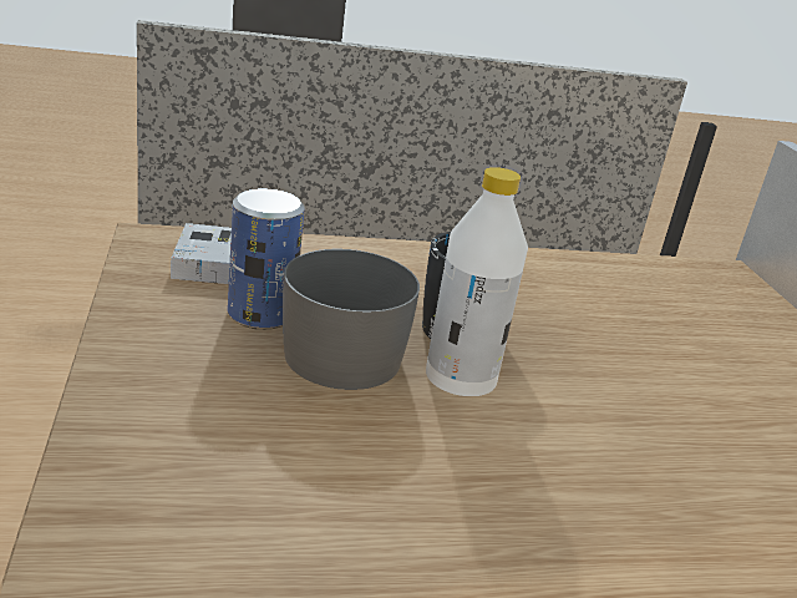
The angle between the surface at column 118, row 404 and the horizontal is 0°.
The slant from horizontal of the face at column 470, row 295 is 90°.
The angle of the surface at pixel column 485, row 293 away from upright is 0°.
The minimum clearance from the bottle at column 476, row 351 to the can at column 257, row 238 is 142 millimeters.
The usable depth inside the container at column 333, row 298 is 81 millimeters.
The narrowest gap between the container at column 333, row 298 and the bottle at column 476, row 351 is 18 millimeters.
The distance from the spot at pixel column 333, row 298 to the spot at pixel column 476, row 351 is 164 millimeters.
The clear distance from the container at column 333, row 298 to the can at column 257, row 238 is 10 millimeters.
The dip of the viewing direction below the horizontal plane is 28°.
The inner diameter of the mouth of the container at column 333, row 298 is 118 millimeters.
